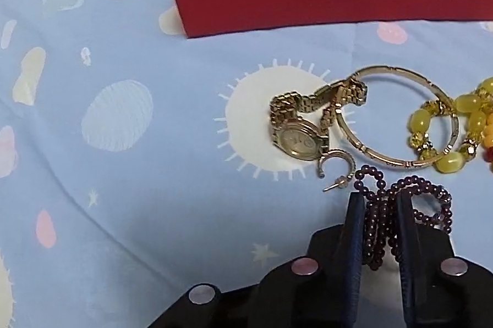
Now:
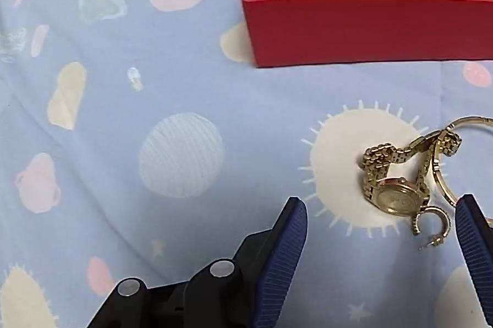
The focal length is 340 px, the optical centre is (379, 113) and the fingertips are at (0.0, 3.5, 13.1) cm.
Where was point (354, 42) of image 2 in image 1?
[274, 8]
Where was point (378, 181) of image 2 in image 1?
[281, 124]
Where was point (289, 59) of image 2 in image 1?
[215, 27]
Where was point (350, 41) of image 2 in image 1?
[270, 7]
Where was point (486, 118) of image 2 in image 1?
[393, 68]
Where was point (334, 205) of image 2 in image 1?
[243, 151]
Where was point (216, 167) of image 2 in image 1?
[145, 123]
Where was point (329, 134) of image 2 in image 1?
[244, 89]
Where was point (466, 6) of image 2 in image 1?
out of view
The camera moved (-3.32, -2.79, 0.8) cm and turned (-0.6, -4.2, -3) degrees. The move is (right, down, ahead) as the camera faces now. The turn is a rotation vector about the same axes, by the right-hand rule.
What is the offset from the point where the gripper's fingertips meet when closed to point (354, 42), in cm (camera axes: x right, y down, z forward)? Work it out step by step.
Same point in image 1: (274, 8)
Lens distortion: too large to triangulate
Depth ≈ 17.2 cm
Right of the camera = (x - centre x) × depth / focal length = (354 - 379) × 17.2 / 340 = -1.3 cm
Down from the camera = (y - centre y) × depth / focal length = (42 - 113) × 17.2 / 340 = -3.6 cm
Offset = (right, down, depth) - fingertips = (-1.3, -3.6, 17.2) - (0.0, 3.5, 13.1) = (-1.3, -7.1, 4.1) cm
Would closing now pinch that exact spot? no
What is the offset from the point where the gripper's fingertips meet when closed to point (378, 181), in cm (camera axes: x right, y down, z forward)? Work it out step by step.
Same point in image 1: (281, 124)
Lens distortion: small
Without the rotation = (281, 124) rotated by (0.6, 4.2, 3) degrees = (307, 116)
Disparity in x = 307 - 378 = -71 px
Pixels from centre = 307 - 379 = -72 px
Depth = (focal length × move right - pixels from centre × move ahead) / disparity = (340 × (-3.32) - (-72) × 0.8) / (-71) = (-1128.8 - (-57.6)) / (-71) = -1071.2 / (-71) = 15.1 cm
Right of the camera = (x - centre x) × depth / focal length = (378 - 379) × 15.1 / 340 = 0.0 cm
Down from the camera = (y - centre y) × depth / focal length = (181 - 113) × 15.1 / 340 = 3.0 cm
Offset = (right, down, depth) - fingertips = (0.0, 3.0, 15.1) - (0.0, 3.5, 13.1) = (0.0, -0.5, 2.0) cm
Would closing now pinch that exact spot? no
